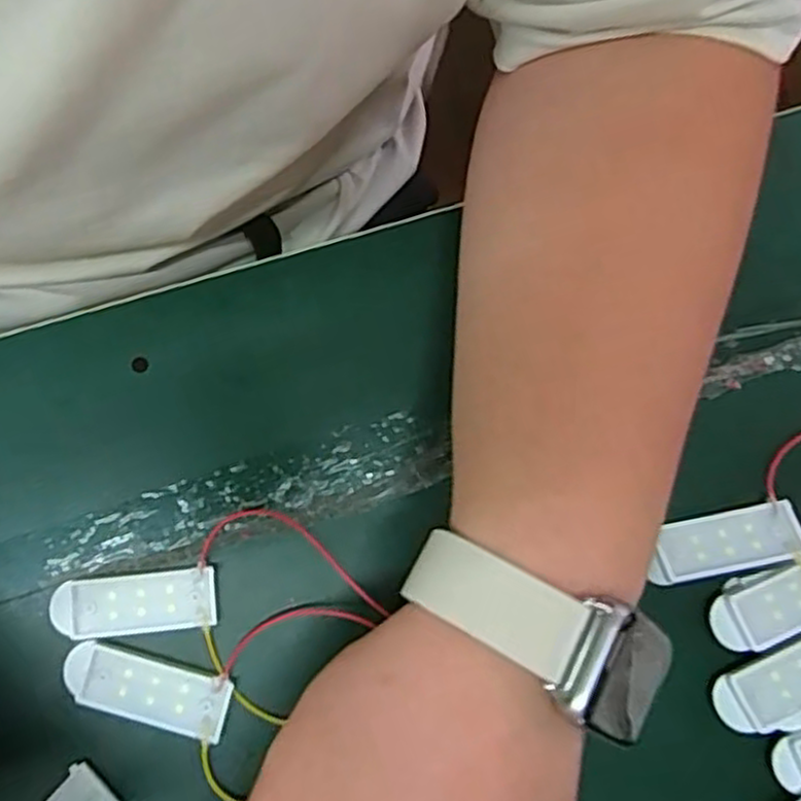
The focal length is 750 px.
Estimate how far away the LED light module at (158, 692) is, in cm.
25.7
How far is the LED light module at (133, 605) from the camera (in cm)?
26.5
